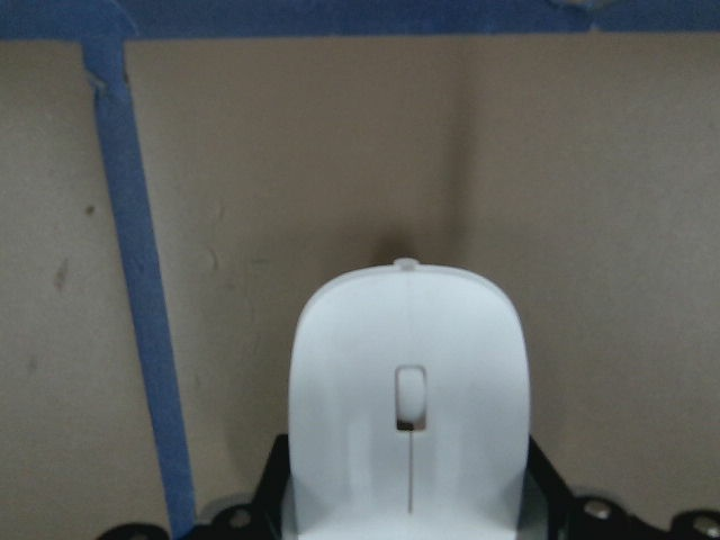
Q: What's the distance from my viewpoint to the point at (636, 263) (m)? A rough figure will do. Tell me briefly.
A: The distance between the lens and the point at (636, 263) is 0.18m.
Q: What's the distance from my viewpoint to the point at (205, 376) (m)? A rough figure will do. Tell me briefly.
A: The distance between the lens and the point at (205, 376) is 0.18m.
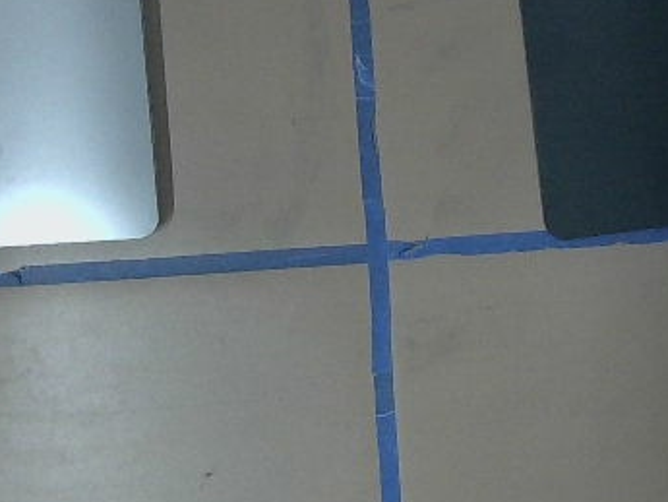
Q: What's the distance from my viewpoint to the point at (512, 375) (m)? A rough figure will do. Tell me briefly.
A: The distance between the lens and the point at (512, 375) is 0.46m.
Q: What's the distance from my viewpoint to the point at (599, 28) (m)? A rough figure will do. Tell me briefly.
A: The distance between the lens and the point at (599, 28) is 0.43m.
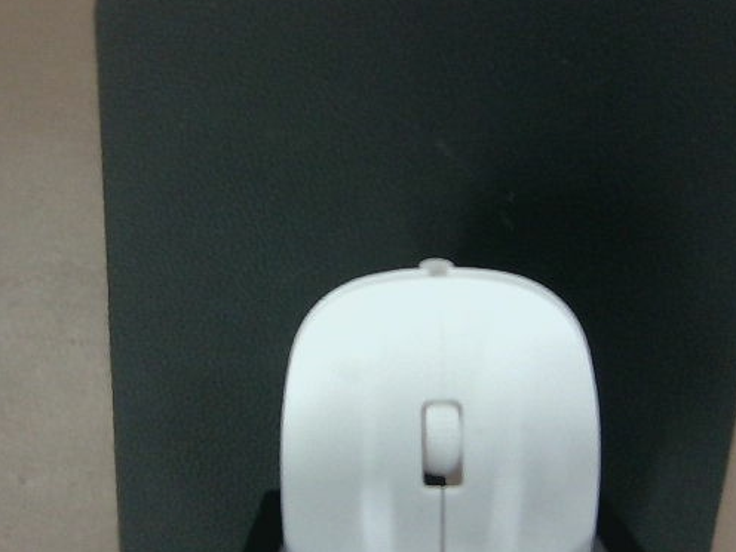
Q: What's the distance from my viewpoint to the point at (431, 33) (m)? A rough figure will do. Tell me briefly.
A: The distance between the lens and the point at (431, 33) is 0.16m.
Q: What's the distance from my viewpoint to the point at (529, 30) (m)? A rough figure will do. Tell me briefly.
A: The distance between the lens and the point at (529, 30) is 0.16m.
